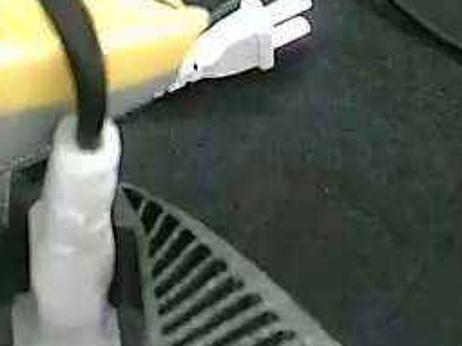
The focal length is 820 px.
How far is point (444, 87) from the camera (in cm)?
24.6
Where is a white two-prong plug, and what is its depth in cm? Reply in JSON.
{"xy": [73, 281], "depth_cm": 11.0}
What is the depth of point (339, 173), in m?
0.232
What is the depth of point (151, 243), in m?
0.113
